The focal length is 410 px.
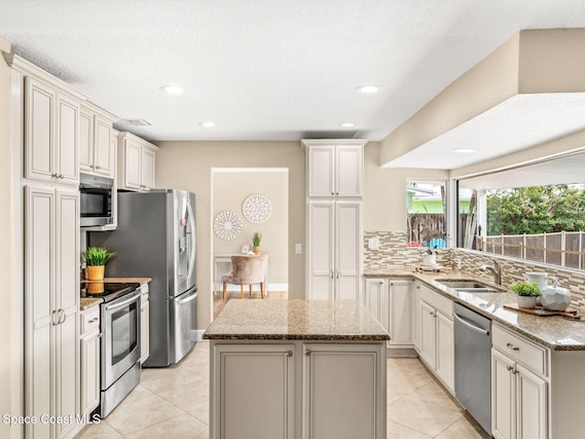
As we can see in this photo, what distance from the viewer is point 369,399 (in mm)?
2223

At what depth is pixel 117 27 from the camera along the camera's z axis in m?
2.00

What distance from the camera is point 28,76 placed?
2.26 m

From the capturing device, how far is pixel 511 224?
12.5ft

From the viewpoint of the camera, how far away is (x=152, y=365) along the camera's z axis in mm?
4116

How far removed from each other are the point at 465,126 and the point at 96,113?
2.77m

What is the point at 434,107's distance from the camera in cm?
311

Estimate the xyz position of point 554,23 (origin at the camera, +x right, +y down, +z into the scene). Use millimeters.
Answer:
(1202, -900, 1901)

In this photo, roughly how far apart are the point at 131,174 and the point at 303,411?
2.97 metres

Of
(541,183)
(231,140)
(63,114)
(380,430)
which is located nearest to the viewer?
(380,430)

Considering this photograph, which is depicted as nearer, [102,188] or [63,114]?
[63,114]

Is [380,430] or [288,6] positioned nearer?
[288,6]

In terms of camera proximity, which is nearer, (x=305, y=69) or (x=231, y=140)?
(x=305, y=69)

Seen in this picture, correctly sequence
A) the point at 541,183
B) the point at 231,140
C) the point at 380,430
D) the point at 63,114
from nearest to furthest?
the point at 380,430
the point at 63,114
the point at 541,183
the point at 231,140

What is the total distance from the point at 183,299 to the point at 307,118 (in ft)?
7.43

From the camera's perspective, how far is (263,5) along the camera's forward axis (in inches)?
70.1

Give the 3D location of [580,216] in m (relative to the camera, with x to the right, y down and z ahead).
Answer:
(2.05, -0.02, 2.96)

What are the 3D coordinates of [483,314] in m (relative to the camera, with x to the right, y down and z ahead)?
(1.26, 0.62, 2.73)

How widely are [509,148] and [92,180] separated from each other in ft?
11.1

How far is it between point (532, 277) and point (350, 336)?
157 cm

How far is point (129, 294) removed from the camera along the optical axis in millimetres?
3497

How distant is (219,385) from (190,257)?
2486 mm

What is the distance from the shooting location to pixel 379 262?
496 centimetres
